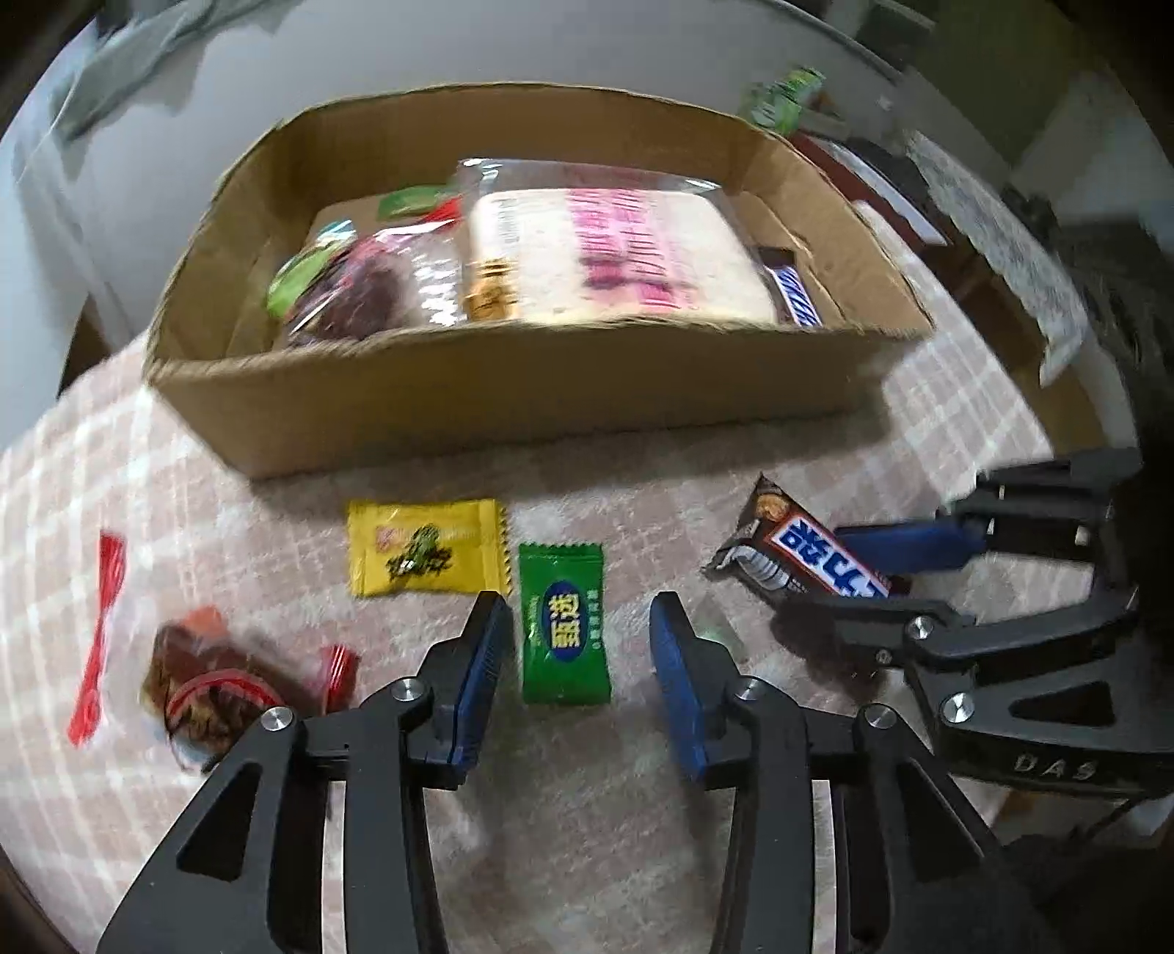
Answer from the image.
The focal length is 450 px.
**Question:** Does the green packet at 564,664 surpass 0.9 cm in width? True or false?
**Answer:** true

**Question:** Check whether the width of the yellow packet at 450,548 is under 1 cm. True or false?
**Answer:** false

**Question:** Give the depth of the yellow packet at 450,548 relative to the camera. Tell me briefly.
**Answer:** Looks like 12.3 cm.

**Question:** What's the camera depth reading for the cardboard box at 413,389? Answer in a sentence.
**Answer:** The cardboard box at 413,389 sits about 9.9 cm away.

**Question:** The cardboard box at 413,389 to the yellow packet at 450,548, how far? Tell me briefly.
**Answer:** Close to 4.7 cm.

